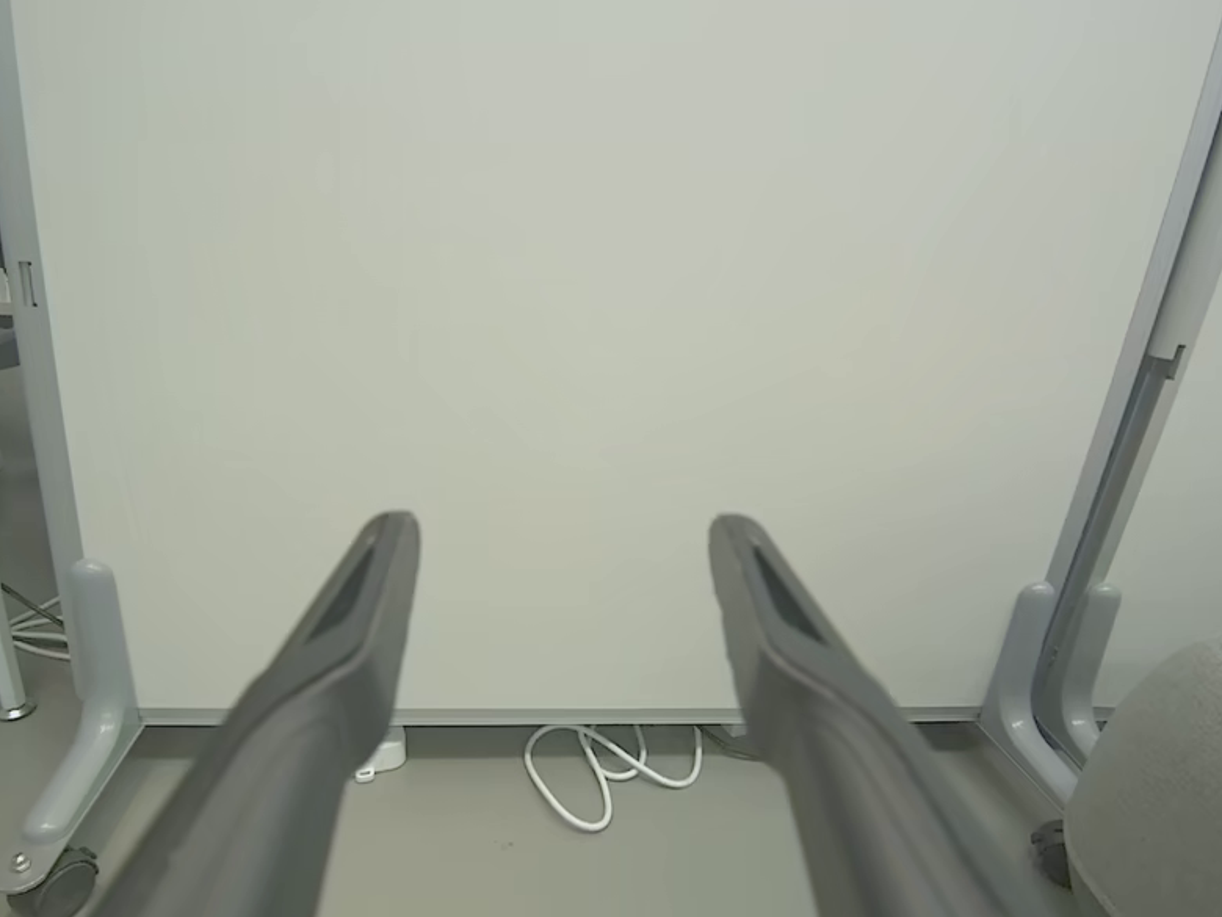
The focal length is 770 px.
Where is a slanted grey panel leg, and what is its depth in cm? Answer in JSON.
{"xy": [112, 723], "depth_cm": 74.0}
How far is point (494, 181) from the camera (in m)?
0.622
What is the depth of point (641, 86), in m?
0.606
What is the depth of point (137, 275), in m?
0.622
